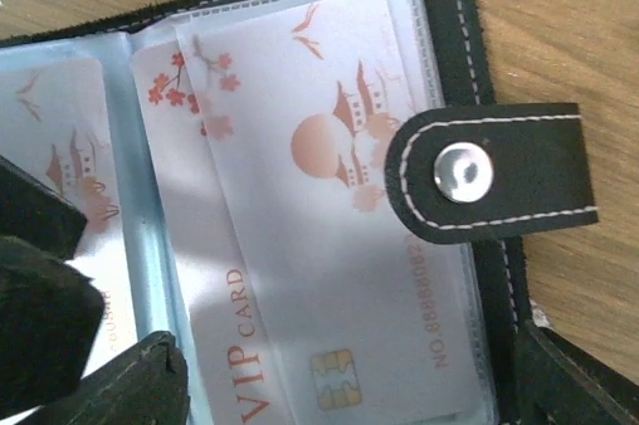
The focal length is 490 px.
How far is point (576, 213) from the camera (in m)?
0.084
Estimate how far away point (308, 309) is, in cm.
9.6
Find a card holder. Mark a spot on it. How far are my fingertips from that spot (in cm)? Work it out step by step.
Where the fingertips would meet: pixel (351, 359), depth ≈ 9.6 cm
Card holder: pixel (530, 143), depth ≈ 8.4 cm
Forward = object depth − fingertip depth = 8.4 − 9.6 = -1.2 cm
Right of the fingertips ≈ 3.1 cm
Down from the fingertips ≈ -4.1 cm
Total distance = √(forward² + right² + down²) = √((-1.2)² + 3.1² + (-4.1)²) = 5.3 cm
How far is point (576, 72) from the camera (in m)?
0.103
